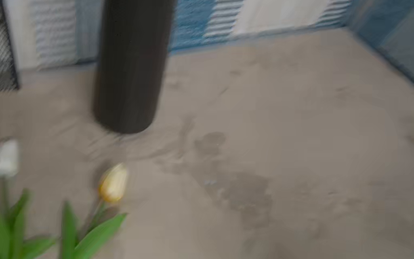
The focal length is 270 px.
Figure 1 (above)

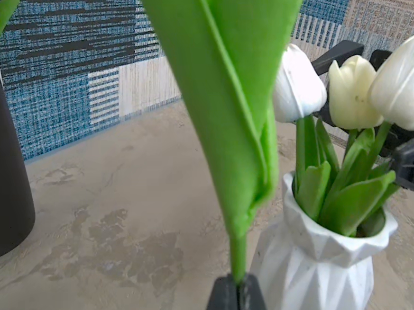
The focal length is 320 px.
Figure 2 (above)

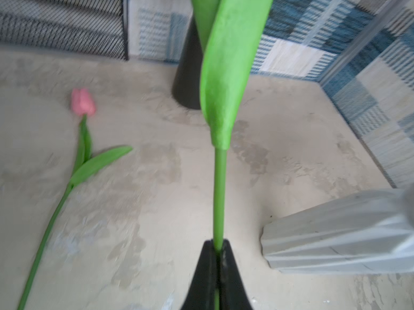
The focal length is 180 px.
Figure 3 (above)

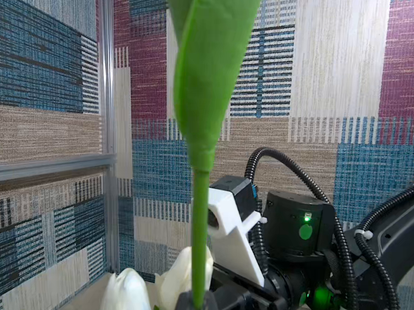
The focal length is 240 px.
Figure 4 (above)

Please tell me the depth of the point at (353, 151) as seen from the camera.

0.62 m.

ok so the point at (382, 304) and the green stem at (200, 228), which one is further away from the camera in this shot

The point at (382, 304).

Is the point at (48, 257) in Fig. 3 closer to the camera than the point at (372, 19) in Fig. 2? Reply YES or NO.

YES.

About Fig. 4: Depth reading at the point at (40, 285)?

0.59 m.

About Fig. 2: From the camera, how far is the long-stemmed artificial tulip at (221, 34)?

0.06 m.

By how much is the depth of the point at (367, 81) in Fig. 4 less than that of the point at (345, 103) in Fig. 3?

0.13 m.

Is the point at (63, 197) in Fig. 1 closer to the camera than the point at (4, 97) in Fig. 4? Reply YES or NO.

YES.

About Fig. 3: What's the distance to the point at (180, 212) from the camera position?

0.31 m.

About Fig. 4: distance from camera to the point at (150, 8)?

0.74 m.

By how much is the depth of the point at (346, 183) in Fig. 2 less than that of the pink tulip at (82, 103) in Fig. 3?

0.14 m.

